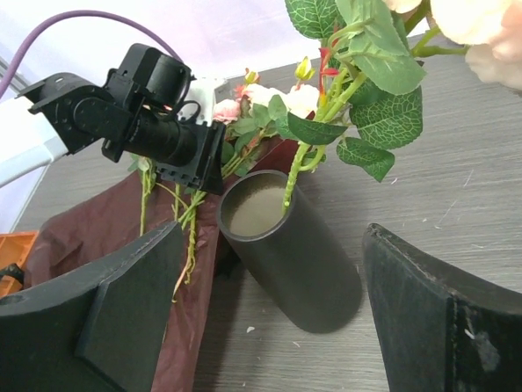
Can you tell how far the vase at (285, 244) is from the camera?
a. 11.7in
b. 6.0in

a

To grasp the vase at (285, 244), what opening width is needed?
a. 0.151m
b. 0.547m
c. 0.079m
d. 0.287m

c

